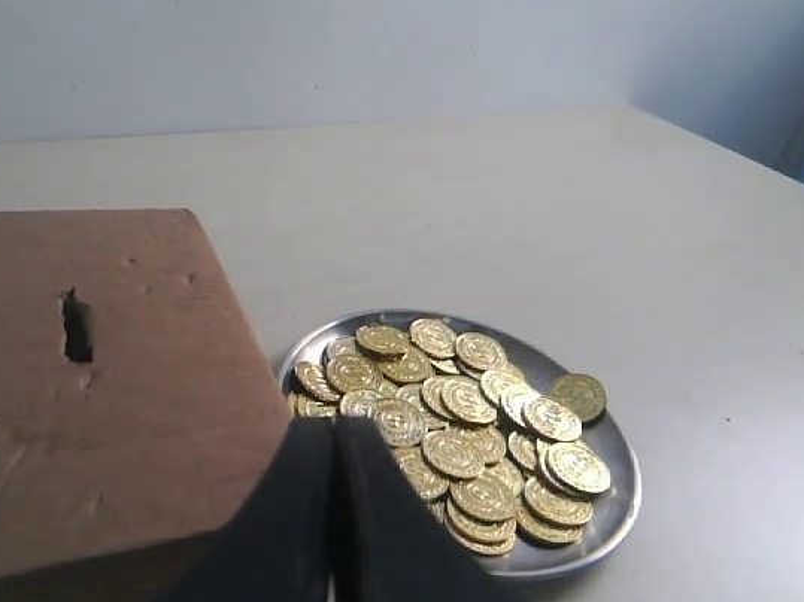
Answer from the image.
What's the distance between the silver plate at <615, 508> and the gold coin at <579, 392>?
They're about 86 millimetres apart.
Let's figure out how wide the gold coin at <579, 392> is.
Approximately 33 millimetres.
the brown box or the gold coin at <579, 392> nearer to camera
The brown box is the nearer one.
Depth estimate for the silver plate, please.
382 millimetres, roughly.
